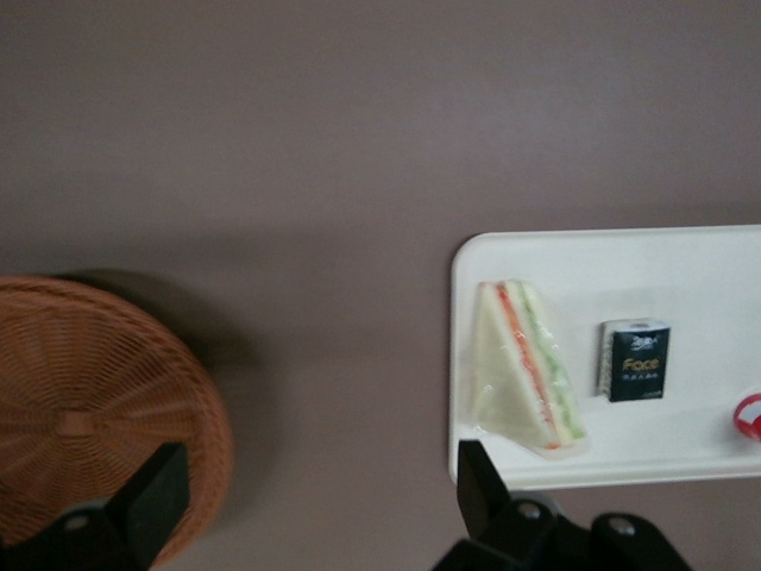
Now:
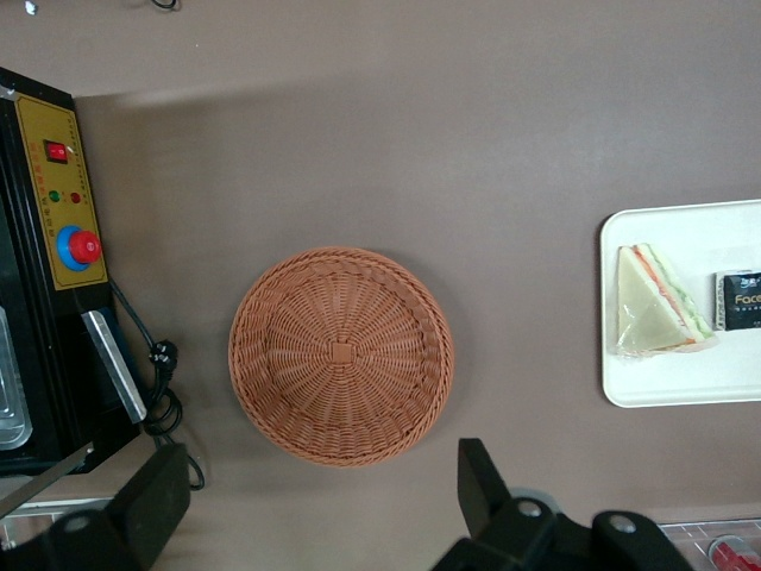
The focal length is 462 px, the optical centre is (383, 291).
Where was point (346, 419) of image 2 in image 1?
hidden
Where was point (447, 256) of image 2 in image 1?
[231, 286]
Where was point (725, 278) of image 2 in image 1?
[615, 335]
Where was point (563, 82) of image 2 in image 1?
[406, 26]
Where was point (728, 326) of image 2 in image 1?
[613, 396]
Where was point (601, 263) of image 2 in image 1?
[454, 304]
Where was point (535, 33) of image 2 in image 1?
out of view
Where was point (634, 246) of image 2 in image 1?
[499, 284]
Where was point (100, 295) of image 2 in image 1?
out of view
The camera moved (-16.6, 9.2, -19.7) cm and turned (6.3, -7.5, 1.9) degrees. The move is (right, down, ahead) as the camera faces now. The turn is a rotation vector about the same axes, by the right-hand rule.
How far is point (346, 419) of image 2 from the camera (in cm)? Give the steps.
Same point in image 1: hidden, so can't triangulate
Estimated depth ≈ 65.0 cm
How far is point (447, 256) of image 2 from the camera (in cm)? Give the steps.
Same point in image 1: (231, 286)
Lens distortion: small
Corrected for the turn = (231, 286) rotated by (-6.3, 7.5, -1.9) degrees = (296, 340)
Parallax in x = 296 − 447 = -151 px
Pixels from centre = 296 − 383 = -87 px
Depth = (focal length × move right − pixels from centre × move ahead) ÷ parallax = (462 × (-16.6) − (-87) × (-19.7)) ÷ (-151) = (-7669.2 − 1713.9) ÷ (-151) = -9383.1 ÷ (-151) = 62.1 cm
